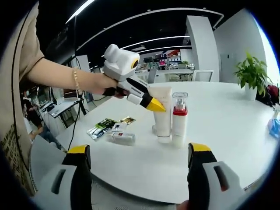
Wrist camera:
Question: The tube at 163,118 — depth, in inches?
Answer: About 9.5 inches

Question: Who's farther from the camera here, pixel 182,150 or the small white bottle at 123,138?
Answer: The small white bottle at 123,138

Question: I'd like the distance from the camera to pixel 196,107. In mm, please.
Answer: About 440 millimetres

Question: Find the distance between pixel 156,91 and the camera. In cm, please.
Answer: About 21.5 centimetres

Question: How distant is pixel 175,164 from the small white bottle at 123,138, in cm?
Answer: About 19.6 centimetres

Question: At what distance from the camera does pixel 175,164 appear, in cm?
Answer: About 19.5 centimetres

